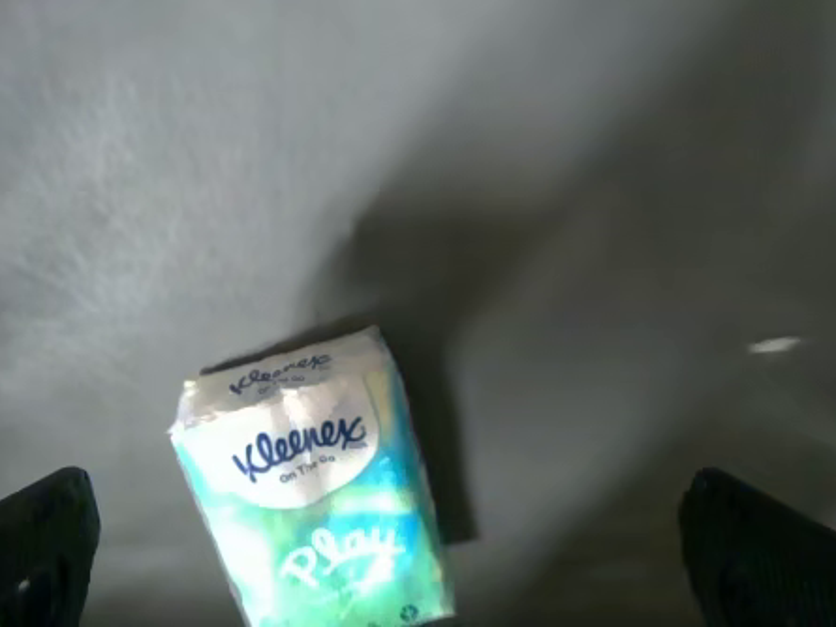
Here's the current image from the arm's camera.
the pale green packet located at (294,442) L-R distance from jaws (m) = left 0.018
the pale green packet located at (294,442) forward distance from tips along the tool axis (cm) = 3.2
